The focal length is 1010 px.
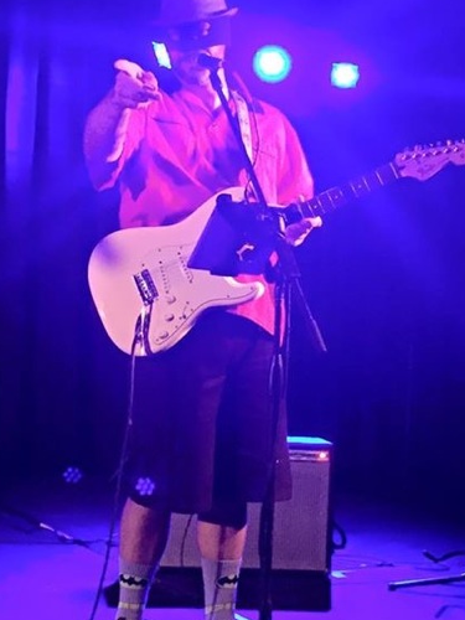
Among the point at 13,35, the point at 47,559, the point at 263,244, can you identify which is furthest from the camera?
the point at 13,35

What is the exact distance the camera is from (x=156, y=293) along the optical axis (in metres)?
2.72

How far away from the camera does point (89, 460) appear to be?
5.65m

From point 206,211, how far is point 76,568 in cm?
192

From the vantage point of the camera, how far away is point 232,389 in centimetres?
279

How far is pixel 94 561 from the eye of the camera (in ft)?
13.6

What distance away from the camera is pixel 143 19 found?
5300 millimetres

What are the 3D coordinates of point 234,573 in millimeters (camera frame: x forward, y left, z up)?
(2860, -7, -740)

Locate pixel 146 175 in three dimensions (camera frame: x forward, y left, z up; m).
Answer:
(2.78, 0.24, 0.37)

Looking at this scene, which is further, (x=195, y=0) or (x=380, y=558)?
(x=380, y=558)

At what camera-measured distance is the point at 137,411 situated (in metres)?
2.73

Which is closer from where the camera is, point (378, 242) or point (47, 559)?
point (47, 559)

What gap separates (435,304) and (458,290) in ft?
0.49

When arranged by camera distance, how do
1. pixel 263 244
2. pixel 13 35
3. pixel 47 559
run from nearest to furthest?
1. pixel 263 244
2. pixel 47 559
3. pixel 13 35

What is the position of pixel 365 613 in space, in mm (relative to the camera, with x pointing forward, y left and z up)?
(3581, -464, -1062)

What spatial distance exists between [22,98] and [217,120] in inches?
110

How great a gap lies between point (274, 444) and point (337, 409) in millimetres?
3617

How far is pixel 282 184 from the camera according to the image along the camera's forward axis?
2933 mm

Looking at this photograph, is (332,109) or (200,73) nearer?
(200,73)

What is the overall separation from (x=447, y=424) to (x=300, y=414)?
2.78 feet

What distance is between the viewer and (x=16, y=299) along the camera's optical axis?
543 centimetres

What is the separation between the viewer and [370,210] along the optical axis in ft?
19.1

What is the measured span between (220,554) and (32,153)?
316cm
